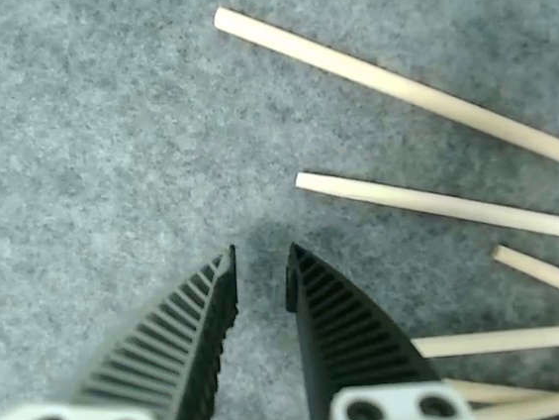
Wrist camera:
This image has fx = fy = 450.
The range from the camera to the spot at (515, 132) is 117 millimetres.
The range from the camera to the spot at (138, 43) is 115 millimetres.
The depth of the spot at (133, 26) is 115 millimetres.
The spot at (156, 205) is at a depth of 122 millimetres.
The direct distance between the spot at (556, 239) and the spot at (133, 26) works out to 126 millimetres.
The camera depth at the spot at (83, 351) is 127 millimetres.
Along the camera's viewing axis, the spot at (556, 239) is 125 millimetres out.
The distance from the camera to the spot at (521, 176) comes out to 122 millimetres.
